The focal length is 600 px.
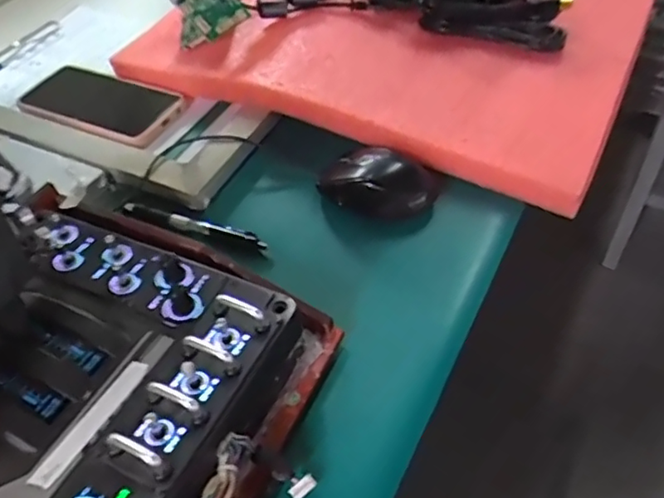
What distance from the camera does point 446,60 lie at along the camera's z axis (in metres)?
0.599

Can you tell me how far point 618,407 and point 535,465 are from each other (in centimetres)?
23.6

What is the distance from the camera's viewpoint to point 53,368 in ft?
1.107

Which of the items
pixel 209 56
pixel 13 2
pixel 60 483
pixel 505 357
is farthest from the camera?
pixel 505 357

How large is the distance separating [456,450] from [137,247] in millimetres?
1167

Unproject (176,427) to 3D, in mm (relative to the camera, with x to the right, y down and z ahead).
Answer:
(-81, 93, 311)

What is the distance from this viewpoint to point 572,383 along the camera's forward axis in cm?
129.2

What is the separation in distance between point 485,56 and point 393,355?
0.337m

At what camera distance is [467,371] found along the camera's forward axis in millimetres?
1292

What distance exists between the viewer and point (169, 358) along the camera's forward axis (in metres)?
0.343

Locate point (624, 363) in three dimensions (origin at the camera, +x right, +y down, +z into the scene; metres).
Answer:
(0.645, 0.251, 1.316)

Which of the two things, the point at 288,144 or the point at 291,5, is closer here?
the point at 288,144

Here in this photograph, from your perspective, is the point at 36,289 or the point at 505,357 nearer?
the point at 36,289

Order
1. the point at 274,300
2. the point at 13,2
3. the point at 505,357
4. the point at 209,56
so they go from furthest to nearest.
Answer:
the point at 505,357, the point at 13,2, the point at 209,56, the point at 274,300

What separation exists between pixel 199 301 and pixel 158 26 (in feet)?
1.365

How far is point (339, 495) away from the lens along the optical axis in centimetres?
36.0

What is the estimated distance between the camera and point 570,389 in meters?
1.307

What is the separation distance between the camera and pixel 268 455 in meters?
0.351

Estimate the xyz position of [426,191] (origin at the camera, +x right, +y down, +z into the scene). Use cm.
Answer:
(7.8, -4.8, 49.5)

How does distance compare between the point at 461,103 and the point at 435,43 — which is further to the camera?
the point at 435,43

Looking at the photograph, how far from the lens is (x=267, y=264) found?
48.1cm

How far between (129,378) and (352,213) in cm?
22.8

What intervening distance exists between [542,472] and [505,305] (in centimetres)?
55.3
